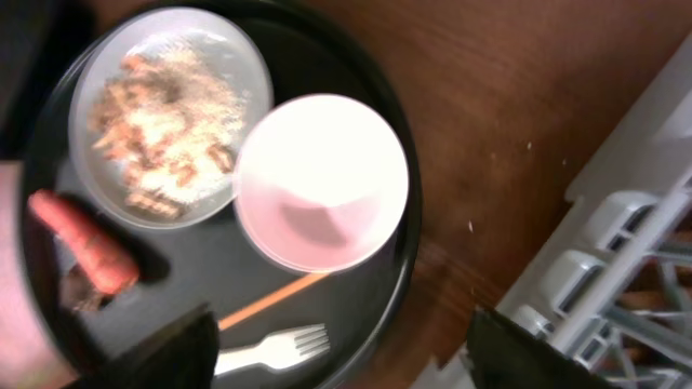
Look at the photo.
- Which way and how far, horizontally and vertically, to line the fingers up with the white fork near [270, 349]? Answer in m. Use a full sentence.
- The alignment correction needed for the white fork near [270, 349] in the gripper frame is 0.057 m left and 0.152 m down.
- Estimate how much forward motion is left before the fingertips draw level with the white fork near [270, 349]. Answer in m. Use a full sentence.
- The gripper's remaining advance to be level with the white fork near [270, 349] is 0.124 m.
